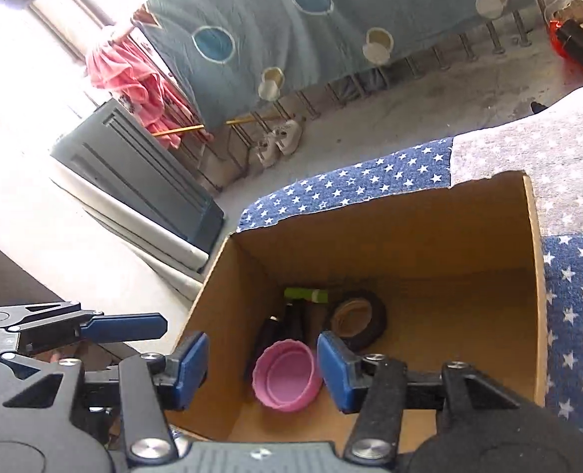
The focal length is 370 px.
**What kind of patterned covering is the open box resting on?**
The box is resting on a blue cloth with white stars.

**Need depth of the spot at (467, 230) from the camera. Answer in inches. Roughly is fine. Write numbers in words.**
Thirteen inches.

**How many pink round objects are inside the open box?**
One

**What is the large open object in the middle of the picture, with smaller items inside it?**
It is a brown cardboard box.

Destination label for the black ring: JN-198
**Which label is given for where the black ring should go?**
JN-198

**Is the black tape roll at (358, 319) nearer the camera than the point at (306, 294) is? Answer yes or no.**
Yes.

